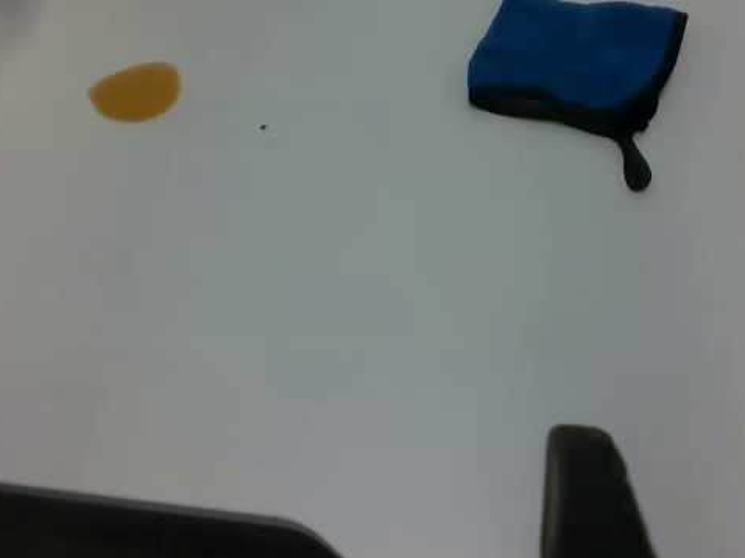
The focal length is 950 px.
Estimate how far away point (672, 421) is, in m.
0.483
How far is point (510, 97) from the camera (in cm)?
59.2
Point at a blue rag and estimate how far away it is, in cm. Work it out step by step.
Pixel: (588, 67)
Endpoints: (472, 58), (657, 100)
Apparent span = √((657 - 472)² + (100 - 58)²) = 190 px
Real span ≈ 11.7 cm
Distance = focal length × real span / apparent span = 950 × 11.7 / 190 = 58.5 cm
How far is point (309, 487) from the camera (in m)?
0.478
